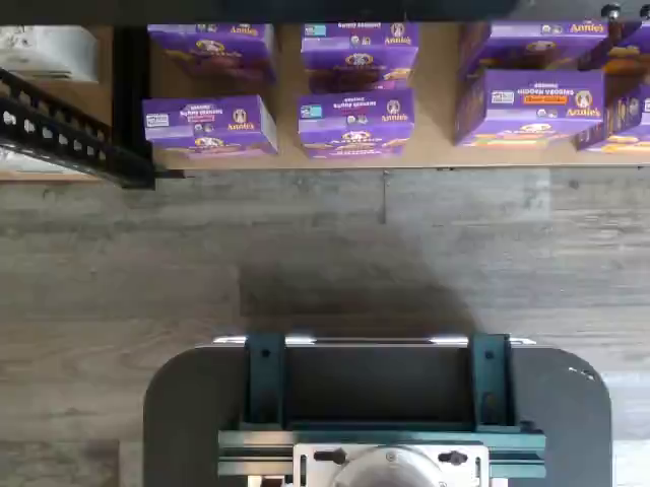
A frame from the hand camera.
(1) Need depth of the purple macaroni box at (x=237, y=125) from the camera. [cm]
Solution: The purple macaroni box at (x=237, y=125) lies at roughly 72.3 cm from the camera.
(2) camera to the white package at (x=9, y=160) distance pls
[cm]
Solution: The camera's distance to the white package at (x=9, y=160) comes out to 80.9 cm.
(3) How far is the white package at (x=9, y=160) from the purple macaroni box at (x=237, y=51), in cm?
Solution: The purple macaroni box at (x=237, y=51) lies at a distance from the white package at (x=9, y=160) of about 33.4 cm.
